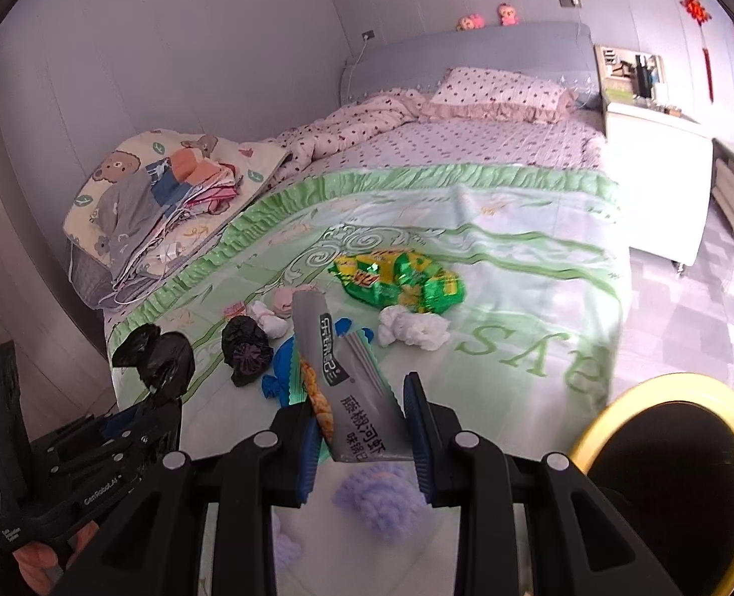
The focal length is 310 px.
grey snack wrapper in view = 1
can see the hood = 0
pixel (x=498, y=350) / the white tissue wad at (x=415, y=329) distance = 0.091 m
